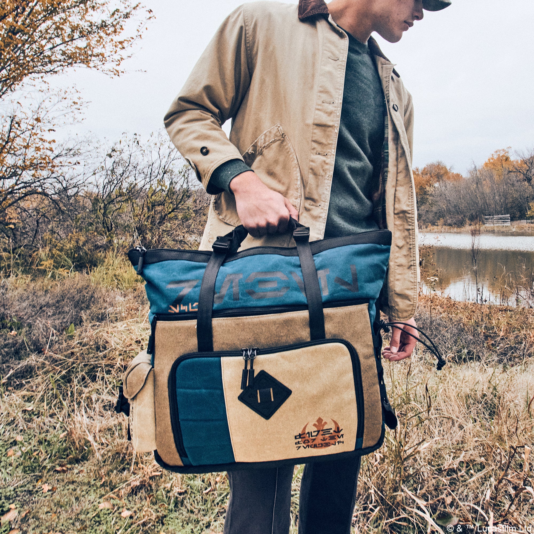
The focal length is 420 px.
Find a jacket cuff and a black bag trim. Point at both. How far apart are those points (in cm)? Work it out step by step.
Jacket cuff: pixel (225, 175), depth ≈ 71.8 cm
Black bag trim: pixel (253, 251), depth ≈ 68.4 cm
Difference in the image plane ≈ 14.0 cm
Depth difference = 71.8 − 68.4 = 3.4 cm
Distance = √(difference in the image plane² + depth difference²) = √(14.0² + 3.4²) = 14.4 cm
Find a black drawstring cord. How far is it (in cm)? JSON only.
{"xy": [430, 348], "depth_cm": 83.3}
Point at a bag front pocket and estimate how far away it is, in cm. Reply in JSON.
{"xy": [266, 403], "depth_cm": 63.0}
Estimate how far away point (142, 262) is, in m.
0.687
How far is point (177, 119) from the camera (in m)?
0.781
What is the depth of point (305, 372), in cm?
63.3
